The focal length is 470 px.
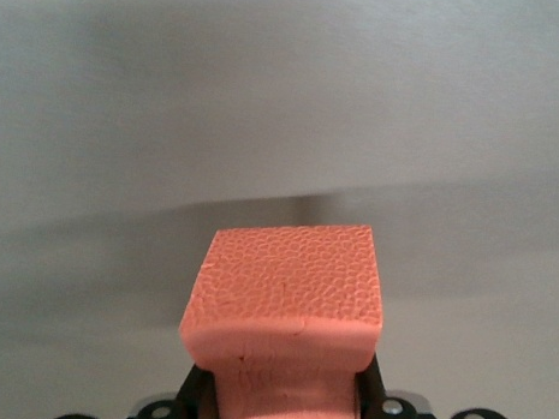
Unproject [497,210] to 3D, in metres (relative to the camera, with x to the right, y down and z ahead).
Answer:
(0.108, 0.001, 0.221)

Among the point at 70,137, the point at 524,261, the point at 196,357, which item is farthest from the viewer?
the point at 524,261

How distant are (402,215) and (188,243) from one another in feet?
0.346

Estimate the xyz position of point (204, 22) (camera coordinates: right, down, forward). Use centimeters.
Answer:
(-3.0, -7.6, 18.9)

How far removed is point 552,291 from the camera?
24.0 centimetres

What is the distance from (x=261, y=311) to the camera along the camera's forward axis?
136 millimetres

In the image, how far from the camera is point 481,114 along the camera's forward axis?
0.202 metres

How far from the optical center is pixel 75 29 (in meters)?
0.193

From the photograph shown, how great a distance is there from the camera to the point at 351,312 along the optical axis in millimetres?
134

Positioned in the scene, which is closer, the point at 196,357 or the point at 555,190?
the point at 196,357

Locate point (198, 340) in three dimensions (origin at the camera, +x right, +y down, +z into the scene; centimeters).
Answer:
(-2.3, 3.7, 13.5)

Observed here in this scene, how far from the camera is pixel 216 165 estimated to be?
0.706ft

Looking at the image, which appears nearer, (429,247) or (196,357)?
(196,357)

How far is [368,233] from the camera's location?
17.0 centimetres

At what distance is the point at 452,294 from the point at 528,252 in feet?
0.146

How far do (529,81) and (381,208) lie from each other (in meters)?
0.087

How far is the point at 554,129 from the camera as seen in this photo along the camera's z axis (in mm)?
203

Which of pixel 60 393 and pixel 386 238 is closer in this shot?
pixel 386 238

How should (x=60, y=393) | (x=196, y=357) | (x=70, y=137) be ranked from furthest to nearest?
(x=60, y=393)
(x=70, y=137)
(x=196, y=357)

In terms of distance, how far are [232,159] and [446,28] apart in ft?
0.356

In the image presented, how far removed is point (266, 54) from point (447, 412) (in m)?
0.234

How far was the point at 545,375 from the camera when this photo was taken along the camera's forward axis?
0.265 meters

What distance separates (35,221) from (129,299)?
5.9 cm
